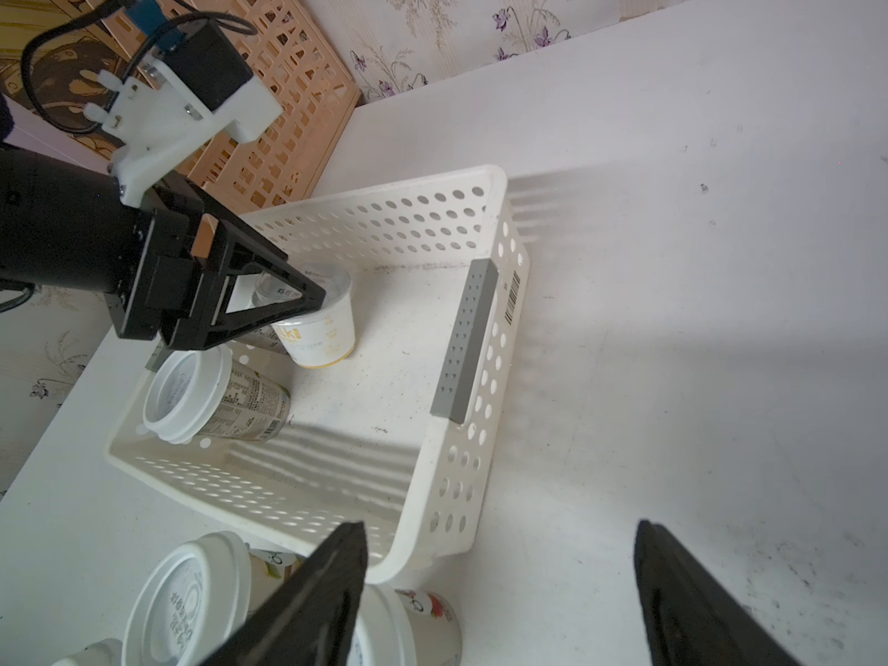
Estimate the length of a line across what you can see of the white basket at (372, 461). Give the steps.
Physical span ≈ 21.8 cm
Opposite edges: (272, 541), (416, 179)
Span in the image = √((416 − 272)² + (541 − 179)²) = 390 px
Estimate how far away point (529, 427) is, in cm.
23.7
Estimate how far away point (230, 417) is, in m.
0.290
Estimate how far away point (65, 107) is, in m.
0.422
